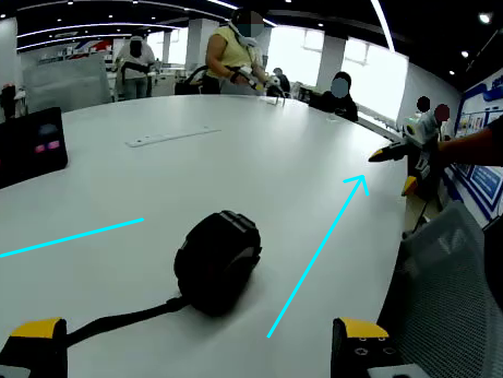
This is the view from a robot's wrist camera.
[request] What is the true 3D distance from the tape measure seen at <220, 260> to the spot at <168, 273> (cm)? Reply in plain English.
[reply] I'd say 9.7 centimetres.
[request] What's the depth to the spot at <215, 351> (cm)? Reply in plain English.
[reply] About 17.2 centimetres from the camera.
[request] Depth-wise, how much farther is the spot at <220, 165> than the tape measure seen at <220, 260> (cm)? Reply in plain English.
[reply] Close to 32.1 centimetres.
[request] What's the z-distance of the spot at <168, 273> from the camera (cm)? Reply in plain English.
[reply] I'd estimate 23.3 centimetres.
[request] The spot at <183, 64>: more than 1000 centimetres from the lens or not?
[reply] no
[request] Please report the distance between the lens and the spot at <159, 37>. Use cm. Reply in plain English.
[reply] Depth: 587.7 centimetres.
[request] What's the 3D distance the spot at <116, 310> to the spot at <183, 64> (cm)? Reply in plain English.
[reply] About 698.1 centimetres, straight-line.
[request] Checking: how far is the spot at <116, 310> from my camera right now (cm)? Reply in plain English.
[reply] Approximately 17.4 centimetres.
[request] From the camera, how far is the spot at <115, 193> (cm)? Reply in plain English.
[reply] I'd say 33.6 centimetres.
